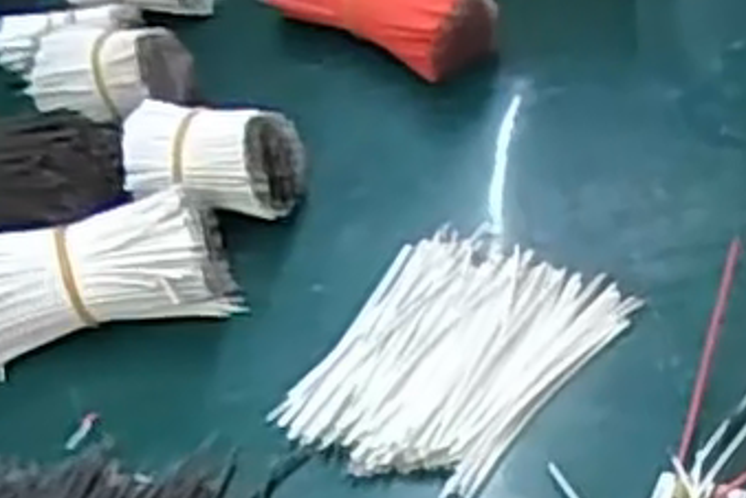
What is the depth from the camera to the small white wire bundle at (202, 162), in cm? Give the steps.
Edges: (121, 153), (306, 170)
Physical span parallel to the image plane ≈ 6.0 cm
Apparent span = √((306 − 121)² + (170 − 153)²) = 186 px
Focal length ≈ 1350 px
Depth = focal length × physical span / apparent span = 1350 × 6.0 / 186 = 43.5 cm
